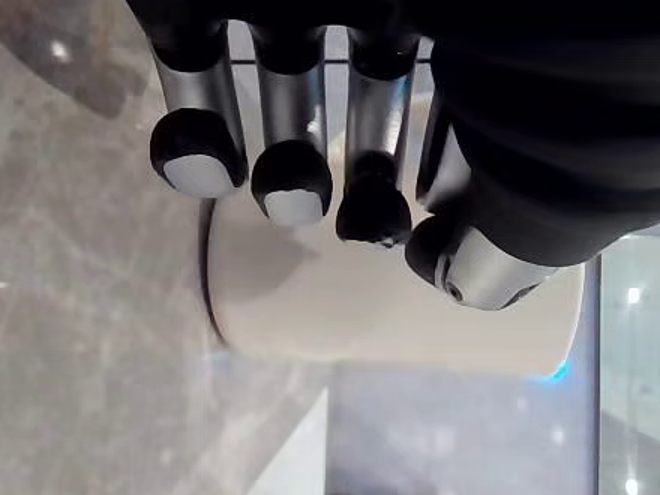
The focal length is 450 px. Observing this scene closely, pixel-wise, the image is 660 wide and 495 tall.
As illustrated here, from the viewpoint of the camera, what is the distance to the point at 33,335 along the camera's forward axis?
0.071m

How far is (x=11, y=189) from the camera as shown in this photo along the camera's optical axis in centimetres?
6.9

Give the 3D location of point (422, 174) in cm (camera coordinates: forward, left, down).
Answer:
(9.1, -1.9, -1.4)

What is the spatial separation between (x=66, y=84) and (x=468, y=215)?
73 millimetres

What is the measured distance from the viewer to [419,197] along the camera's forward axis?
95mm

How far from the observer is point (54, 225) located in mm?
77

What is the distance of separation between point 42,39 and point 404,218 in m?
0.071

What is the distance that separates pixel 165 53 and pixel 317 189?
3.8cm

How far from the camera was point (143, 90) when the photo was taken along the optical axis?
10.6 cm

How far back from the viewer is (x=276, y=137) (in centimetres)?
10.4

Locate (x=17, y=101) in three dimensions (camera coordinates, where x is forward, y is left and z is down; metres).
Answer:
(0.071, 0.047, -0.022)

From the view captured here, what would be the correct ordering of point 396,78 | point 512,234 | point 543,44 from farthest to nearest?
point 396,78 > point 512,234 > point 543,44

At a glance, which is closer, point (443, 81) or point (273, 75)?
point (443, 81)

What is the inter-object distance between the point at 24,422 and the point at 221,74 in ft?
0.234

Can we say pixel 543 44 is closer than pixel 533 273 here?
Yes

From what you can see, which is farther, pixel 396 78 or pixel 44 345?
pixel 396 78

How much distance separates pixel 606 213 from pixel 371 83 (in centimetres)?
5.4

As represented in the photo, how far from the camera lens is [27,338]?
0.229 ft

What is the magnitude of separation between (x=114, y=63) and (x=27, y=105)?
28 mm

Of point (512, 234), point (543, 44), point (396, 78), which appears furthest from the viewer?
point (396, 78)

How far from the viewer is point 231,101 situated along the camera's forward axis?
99mm

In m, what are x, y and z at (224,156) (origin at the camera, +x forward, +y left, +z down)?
(0.093, 0.021, -0.018)

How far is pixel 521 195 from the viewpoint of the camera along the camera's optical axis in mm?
62
